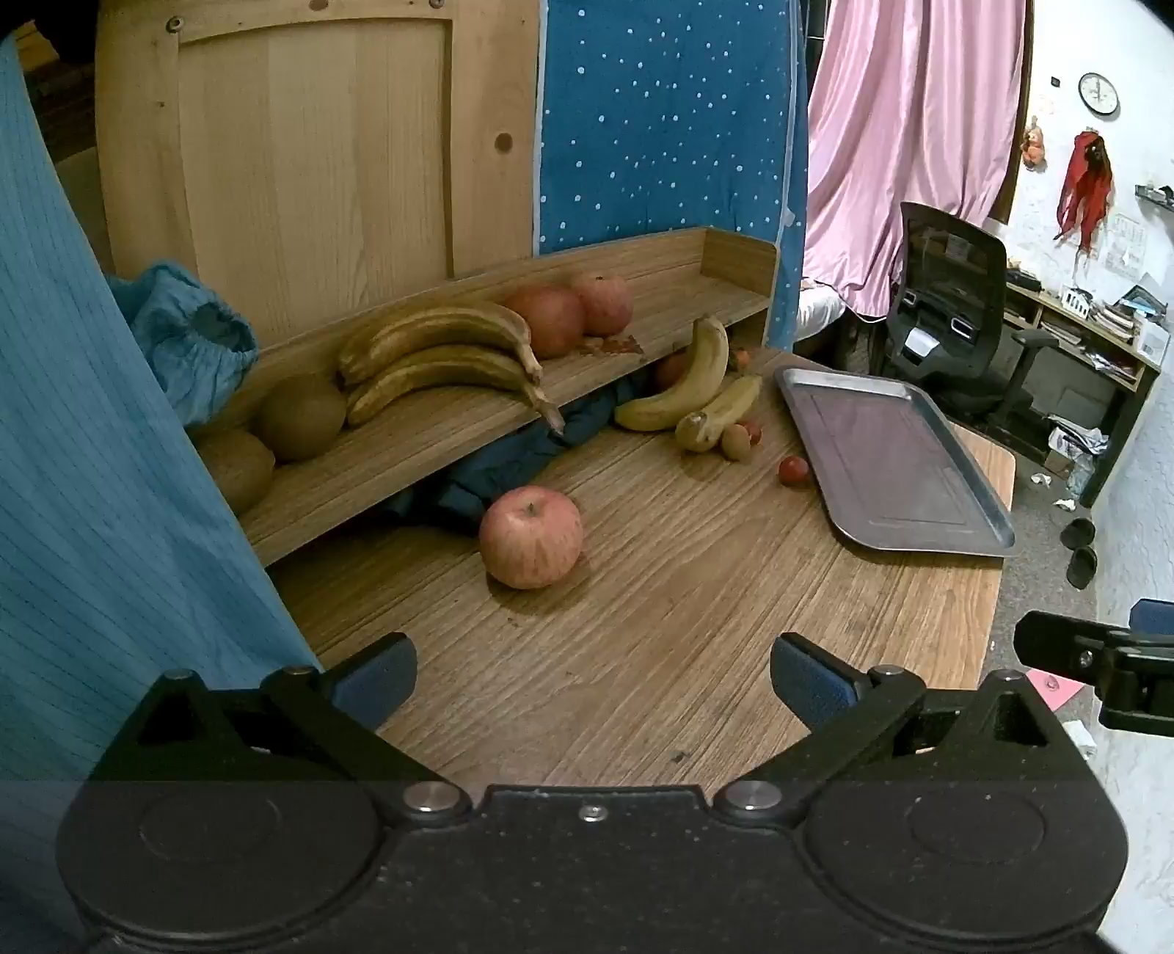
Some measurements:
<question>What's the actual width across the red apple @ (x=532, y=534)?</question>
<answer>2.5 inches</answer>
<question>The red apple @ (x=532, y=534) and the metal tray @ (x=899, y=481): distance?</question>
<answer>13.9 inches</answer>
<question>Of the blue dotted cloth @ (x=670, y=114) and the small red tomato @ (x=792, y=468), which lies nearer to the camera?</question>
<answer>the small red tomato</answer>
<question>How far does the small red tomato @ (x=792, y=468) sit from the blue dotted cloth @ (x=670, y=114)?</question>
<answer>16.7 inches</answer>
<question>How far away does the red apple @ (x=532, y=534) sit from the point where this was shot?</question>
<answer>12.5 inches</answer>
